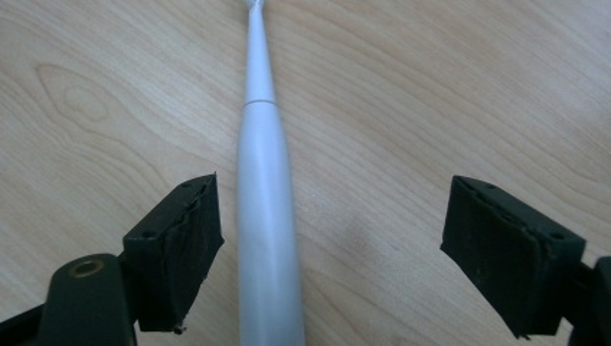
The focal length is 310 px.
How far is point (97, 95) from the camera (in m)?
0.154
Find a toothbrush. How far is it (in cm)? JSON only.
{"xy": [265, 216], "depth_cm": 13.0}
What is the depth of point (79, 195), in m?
0.141
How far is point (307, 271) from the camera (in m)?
0.142
